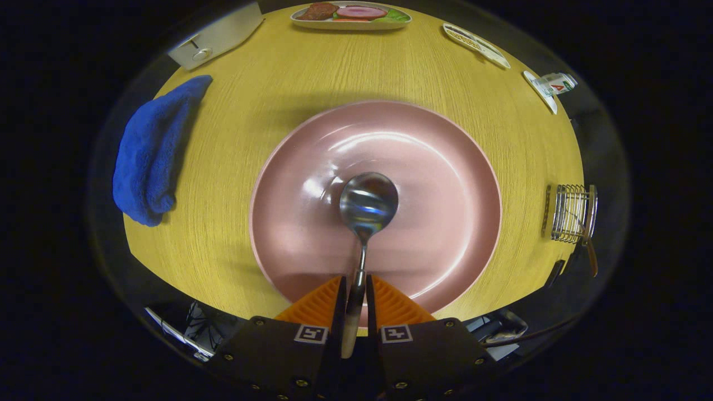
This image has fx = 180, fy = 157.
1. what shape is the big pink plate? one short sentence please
the pink plate is round.
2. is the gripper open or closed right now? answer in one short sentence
it's closed around a handle.
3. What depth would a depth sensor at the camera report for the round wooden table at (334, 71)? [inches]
6 inches or so.
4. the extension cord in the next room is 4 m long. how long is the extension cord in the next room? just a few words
4 m long
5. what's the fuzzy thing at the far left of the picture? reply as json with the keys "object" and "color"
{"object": "towel", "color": "blue"}
